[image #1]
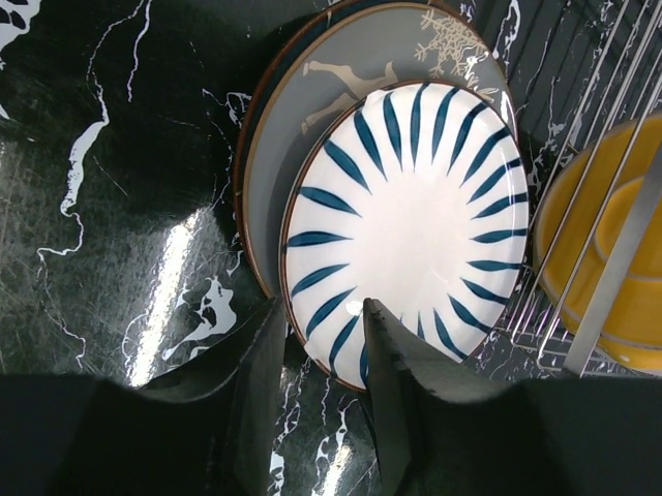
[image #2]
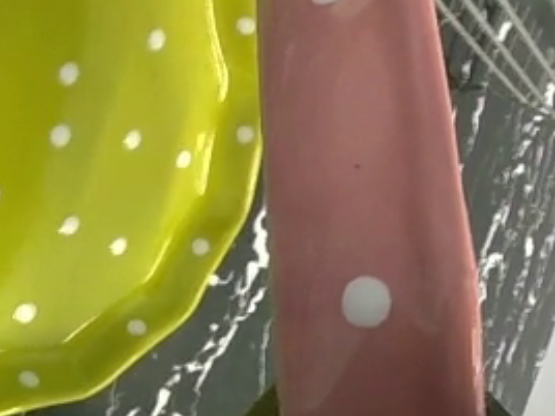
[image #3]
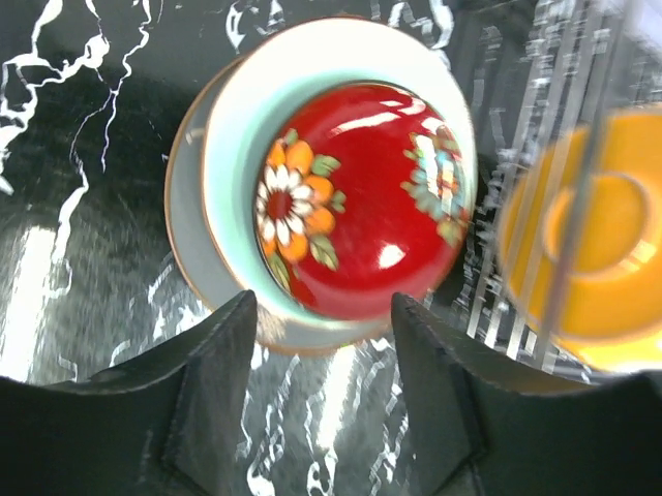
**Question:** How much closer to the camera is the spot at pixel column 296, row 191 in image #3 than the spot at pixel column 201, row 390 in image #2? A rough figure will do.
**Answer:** 144mm

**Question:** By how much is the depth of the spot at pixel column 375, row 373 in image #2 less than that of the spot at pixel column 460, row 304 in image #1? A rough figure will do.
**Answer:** 192mm

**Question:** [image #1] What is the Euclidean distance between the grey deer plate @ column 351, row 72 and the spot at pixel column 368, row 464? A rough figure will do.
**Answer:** roughly 335mm

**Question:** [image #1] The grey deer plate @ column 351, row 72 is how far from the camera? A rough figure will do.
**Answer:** roughly 219mm

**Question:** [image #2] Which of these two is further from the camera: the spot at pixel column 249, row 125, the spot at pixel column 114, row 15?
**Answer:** the spot at pixel column 249, row 125

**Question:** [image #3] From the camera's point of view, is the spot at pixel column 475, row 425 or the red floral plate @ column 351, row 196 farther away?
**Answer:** the red floral plate @ column 351, row 196

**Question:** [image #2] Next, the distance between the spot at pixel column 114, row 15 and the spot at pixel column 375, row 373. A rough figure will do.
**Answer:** roughly 211mm

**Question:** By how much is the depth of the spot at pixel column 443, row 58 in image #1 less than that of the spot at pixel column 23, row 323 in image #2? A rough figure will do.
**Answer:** 45mm

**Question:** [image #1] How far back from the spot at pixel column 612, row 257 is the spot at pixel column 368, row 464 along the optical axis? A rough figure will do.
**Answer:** roughly 95mm

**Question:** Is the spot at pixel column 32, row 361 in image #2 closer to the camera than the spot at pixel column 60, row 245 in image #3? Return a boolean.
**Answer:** false

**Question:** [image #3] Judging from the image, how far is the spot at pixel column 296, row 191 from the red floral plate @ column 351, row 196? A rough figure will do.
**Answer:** roughly 40mm

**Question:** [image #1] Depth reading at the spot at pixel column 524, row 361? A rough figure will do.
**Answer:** roughly 467mm

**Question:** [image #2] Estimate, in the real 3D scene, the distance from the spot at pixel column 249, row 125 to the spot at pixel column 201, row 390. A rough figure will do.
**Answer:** roughly 139mm

